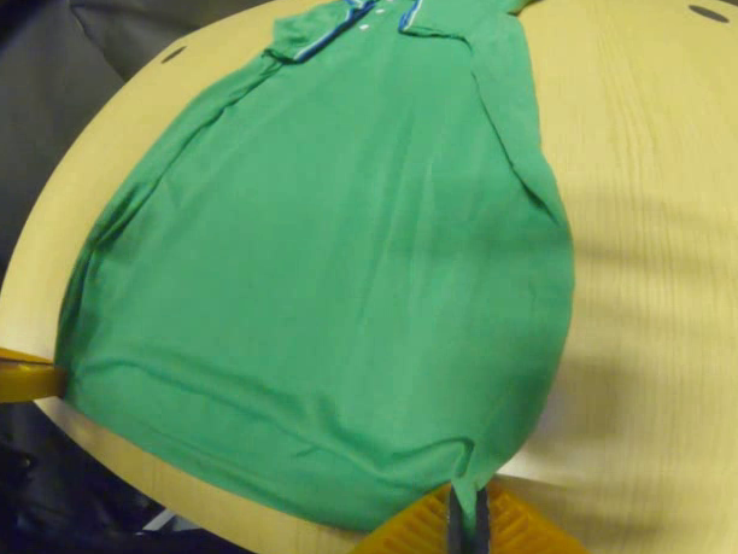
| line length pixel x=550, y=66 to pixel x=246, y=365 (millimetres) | 281 |
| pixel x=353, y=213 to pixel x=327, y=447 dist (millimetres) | 125 |
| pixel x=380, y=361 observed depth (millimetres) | 155 |
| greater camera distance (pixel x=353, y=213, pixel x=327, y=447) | pixel x=353, y=213 |
